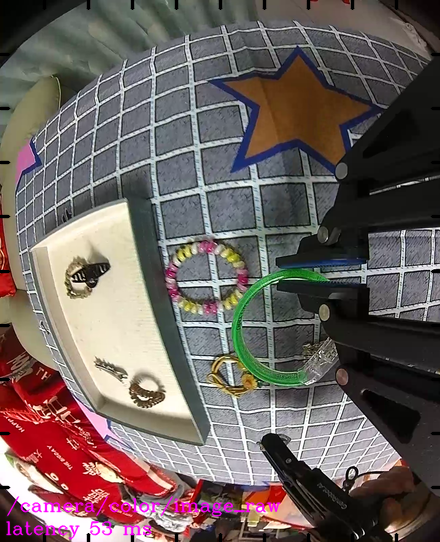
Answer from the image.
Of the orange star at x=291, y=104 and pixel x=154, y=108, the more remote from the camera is pixel x=154, y=108.
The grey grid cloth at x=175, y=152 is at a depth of 153 millimeters.
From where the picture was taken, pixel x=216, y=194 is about 156 millimeters away.
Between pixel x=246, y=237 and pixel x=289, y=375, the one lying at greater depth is pixel x=246, y=237.
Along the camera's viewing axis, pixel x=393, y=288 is 146 millimeters out.
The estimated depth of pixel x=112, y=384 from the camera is 247 millimeters.
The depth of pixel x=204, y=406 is 220 millimeters.
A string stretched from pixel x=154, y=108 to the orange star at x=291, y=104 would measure 128 millimeters.
